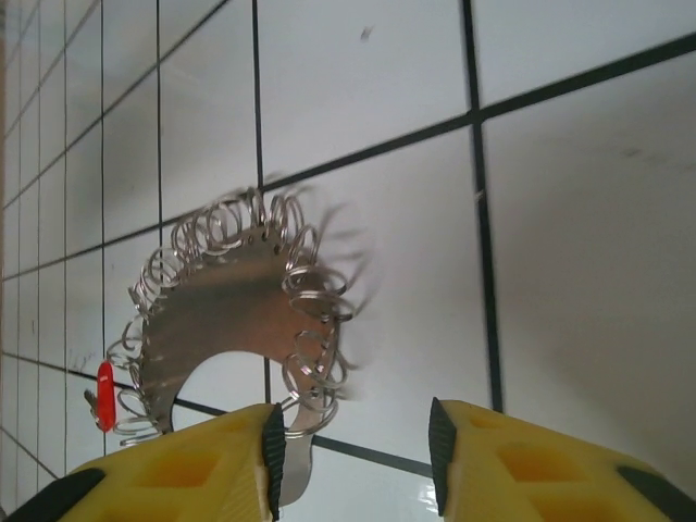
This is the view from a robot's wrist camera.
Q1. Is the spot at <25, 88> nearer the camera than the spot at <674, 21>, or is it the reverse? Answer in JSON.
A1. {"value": "spot at <674, 21>"}

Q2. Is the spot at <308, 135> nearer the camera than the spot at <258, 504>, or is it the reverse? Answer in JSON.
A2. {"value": "spot at <258, 504>"}

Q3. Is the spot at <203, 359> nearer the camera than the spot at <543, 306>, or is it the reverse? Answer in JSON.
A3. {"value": "spot at <543, 306>"}

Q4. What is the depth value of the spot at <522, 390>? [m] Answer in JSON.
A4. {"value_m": 0.108}

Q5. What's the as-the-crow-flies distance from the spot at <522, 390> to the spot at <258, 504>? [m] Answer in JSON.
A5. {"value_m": 0.070}

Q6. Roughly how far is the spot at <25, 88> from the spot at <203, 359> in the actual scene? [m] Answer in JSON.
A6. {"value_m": 0.518}

